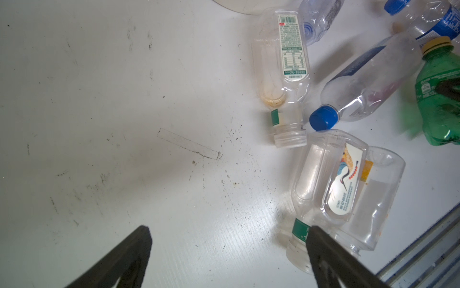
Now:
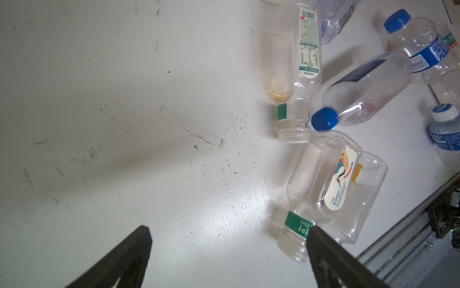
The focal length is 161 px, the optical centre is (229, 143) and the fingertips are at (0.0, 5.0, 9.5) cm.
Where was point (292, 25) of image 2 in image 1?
[274, 31]
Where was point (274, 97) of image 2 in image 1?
[268, 104]
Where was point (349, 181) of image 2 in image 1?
[357, 182]
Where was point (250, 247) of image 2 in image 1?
[259, 258]
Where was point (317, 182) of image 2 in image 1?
[319, 186]
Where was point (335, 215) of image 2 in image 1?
[346, 219]
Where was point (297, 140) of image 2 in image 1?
[294, 144]
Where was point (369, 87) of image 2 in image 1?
[368, 79]
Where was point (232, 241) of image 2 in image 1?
[239, 252]
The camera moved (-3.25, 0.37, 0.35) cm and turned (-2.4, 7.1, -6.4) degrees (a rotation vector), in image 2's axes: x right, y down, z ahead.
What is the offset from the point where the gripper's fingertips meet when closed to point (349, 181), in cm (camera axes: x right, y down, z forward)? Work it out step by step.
In image 1: (357, 182)
Lens distortion: small
With the camera's turn undone = (357, 182) rotated by (2.4, -7.1, 6.4) degrees = (322, 184)
Parallax in x = 322 - 349 = -27 px
Pixels from centre = 322 - 229 = 93 px
Depth = (focal length * move right - pixels from centre * move ahead) / parallax = (161 * (-3.25) - 93 * 0.35) / (-27) = (-523.25 - 32.55) / (-27) = -555.8 / (-27) = 20.6 cm
Right of the camera: about 15.4 cm
Down from the camera: about 4.6 cm
Offset = (right, down, depth) - fingertips = (15.4, 4.6, 20.6) - (0.0, 5.0, 9.5) = (15.4, -0.4, 11.1) cm
Between the fingers? no
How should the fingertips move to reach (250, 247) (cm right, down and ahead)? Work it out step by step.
In image 1: (259, 258)
Lens distortion: small
With the camera's turn undone = (259, 258) rotated by (2.4, -7.1, 6.4) degrees = (226, 248)
Parallax in x = 226 - 250 = -24 px
Pixels from centre = 226 - 229 = -3 px
Depth = (focal length * move right - pixels from centre * move ahead) / parallax = (161 * (-3.25) - (-3) * 0.35) / (-24) = (-523.25 - (-1.05)) / (-24) = -522.2 / (-24) = 21.8 cm
Right of the camera: about 2.9 cm
Down from the camera: about 13.2 cm
Offset = (right, down, depth) - fingertips = (2.9, 13.2, 21.8) - (0.0, 5.0, 9.5) = (2.9, 8.2, 12.3) cm
Between the fingers? no
